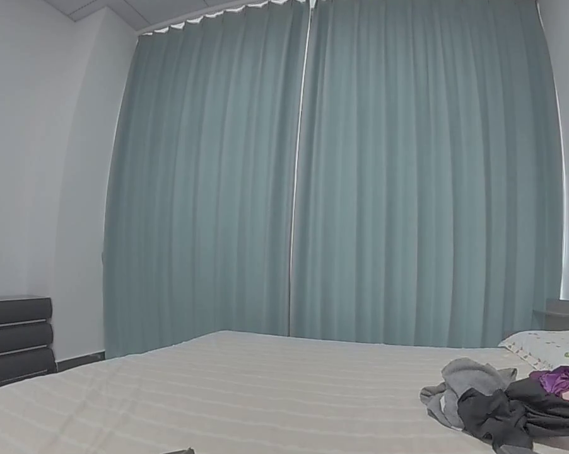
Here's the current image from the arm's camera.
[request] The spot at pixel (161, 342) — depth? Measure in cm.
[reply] 228.1
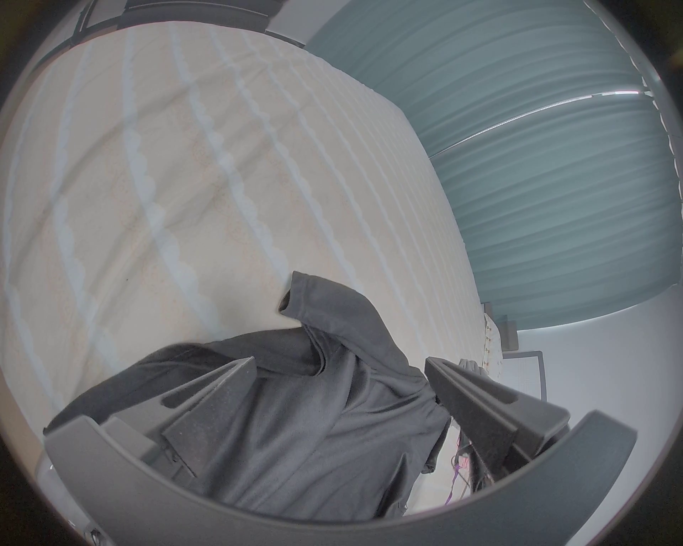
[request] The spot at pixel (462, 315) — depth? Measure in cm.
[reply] 61.0
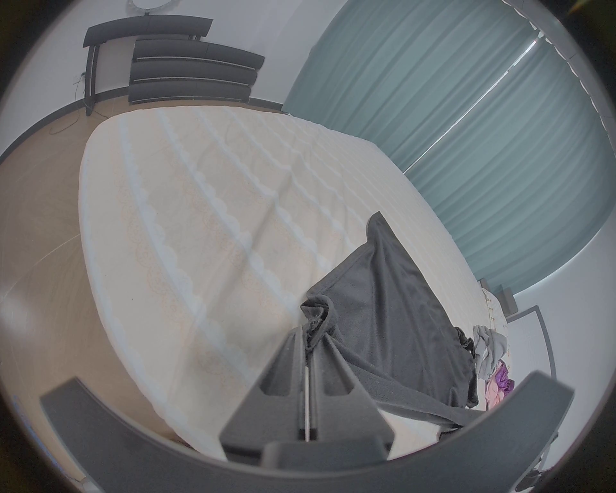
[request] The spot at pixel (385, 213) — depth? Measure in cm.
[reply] 41.8
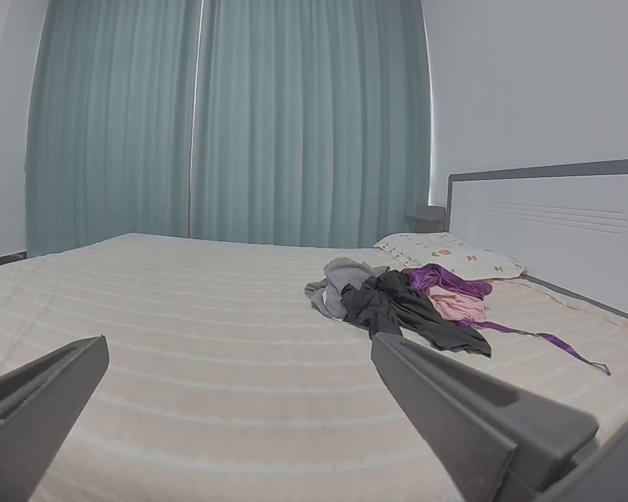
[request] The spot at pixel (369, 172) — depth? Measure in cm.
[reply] 196.5
